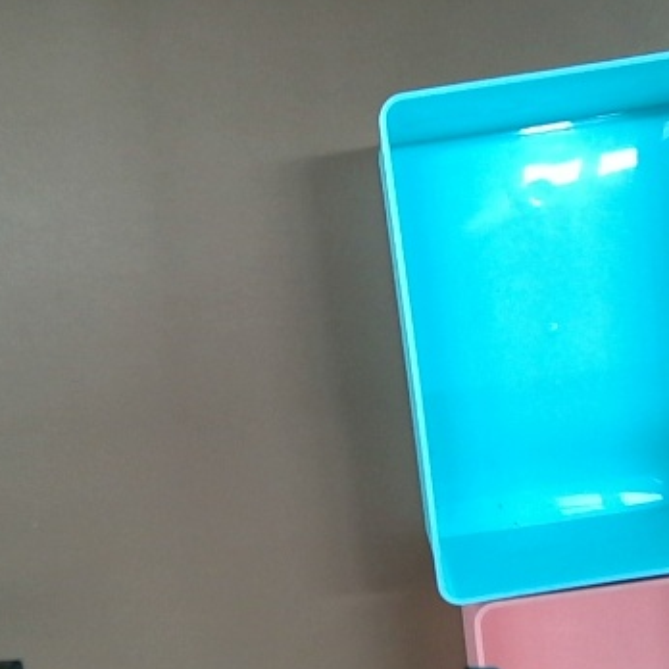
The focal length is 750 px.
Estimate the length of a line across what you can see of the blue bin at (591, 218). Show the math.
Physical span ≈ 31.9 cm
Edges: (578, 69), (642, 576)
Span in pixels = √((642 − 578)² + (576 − 69)²) = 511 px
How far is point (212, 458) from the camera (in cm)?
57.3
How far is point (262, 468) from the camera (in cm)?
57.4
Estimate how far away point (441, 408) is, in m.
0.567
